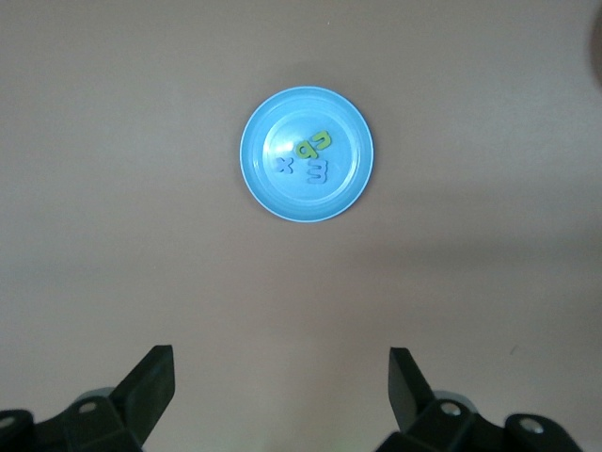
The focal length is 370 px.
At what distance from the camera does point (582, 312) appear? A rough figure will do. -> about 59 cm
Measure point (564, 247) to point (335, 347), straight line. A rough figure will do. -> about 40 cm
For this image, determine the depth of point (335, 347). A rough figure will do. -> about 62 cm
